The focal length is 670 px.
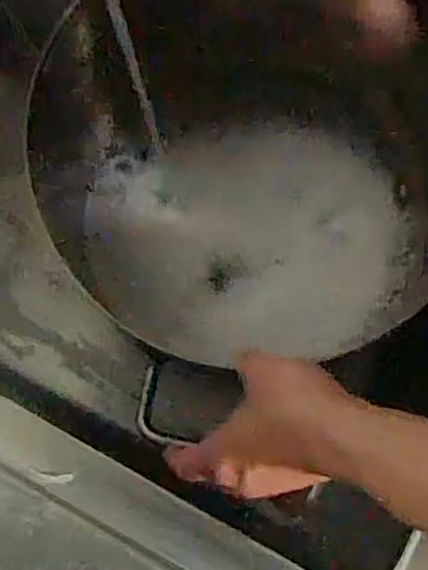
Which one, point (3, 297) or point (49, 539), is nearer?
point (49, 539)

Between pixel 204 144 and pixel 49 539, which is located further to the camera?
pixel 204 144

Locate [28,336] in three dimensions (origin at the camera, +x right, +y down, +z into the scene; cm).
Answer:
(-17.6, 4.9, 63.5)

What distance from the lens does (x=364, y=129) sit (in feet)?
2.113

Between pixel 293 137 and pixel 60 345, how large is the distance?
11.87 inches

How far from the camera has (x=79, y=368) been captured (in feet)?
2.060

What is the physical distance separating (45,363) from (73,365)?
1.00 inches

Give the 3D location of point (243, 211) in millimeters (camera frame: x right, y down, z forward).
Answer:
(29, -71, 652)

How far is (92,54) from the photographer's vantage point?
0.639 metres

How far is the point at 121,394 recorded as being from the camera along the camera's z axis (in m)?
0.620

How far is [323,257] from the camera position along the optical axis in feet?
2.072

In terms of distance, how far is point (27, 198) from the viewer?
2.210ft

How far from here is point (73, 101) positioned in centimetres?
64.8

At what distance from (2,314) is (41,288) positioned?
44 mm

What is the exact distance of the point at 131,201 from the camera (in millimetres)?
648

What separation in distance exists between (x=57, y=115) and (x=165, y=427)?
349 millimetres

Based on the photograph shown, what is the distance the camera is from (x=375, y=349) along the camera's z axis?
419 millimetres

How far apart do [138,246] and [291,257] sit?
146 millimetres

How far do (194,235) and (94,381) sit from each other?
0.168m

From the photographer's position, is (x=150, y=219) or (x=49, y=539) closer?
(x=49, y=539)

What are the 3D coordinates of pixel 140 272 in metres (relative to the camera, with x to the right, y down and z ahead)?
(-0.069, -0.011, 0.632)
